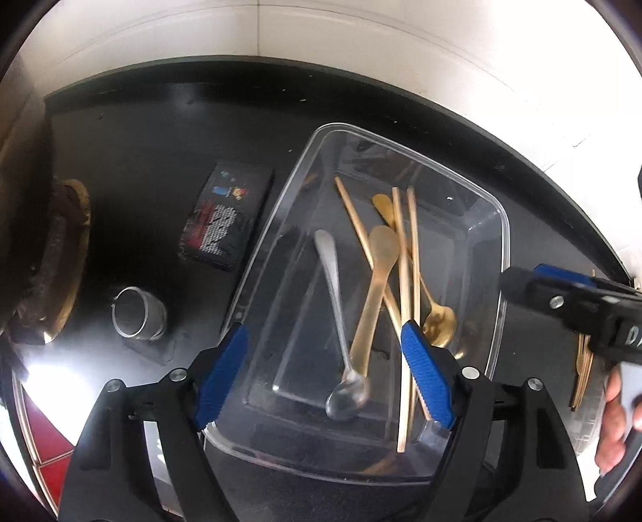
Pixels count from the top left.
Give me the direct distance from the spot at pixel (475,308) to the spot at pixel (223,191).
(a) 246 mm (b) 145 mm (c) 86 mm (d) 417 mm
(a)

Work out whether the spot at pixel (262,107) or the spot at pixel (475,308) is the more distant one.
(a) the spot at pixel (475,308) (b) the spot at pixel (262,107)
(b)

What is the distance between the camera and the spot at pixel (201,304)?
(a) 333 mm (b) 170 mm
(b)

